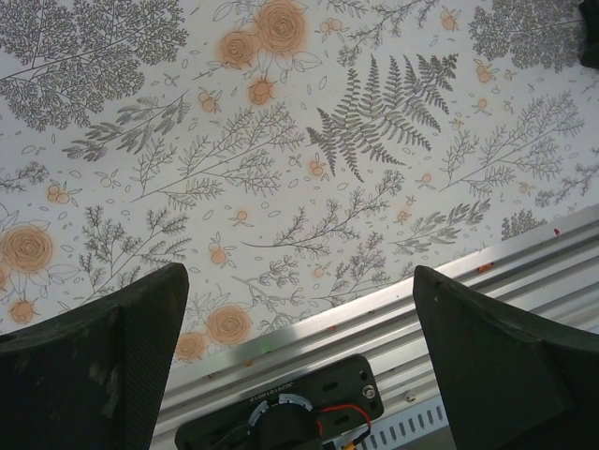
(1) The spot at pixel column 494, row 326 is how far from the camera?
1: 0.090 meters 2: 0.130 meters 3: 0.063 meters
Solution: 1
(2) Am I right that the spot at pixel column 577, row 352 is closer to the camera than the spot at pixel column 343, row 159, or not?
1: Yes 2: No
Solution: 1
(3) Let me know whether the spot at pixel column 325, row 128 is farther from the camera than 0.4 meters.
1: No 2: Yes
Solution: 1
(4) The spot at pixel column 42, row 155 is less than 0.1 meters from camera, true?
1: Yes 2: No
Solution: 2
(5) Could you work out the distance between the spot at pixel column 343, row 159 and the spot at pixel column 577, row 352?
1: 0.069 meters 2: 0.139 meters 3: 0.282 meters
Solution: 3
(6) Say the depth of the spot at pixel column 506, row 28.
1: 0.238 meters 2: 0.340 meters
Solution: 2
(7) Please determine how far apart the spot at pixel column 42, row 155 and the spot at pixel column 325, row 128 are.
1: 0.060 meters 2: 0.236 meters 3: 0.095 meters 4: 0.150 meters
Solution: 2
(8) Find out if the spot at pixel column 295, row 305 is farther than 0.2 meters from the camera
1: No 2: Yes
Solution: 2
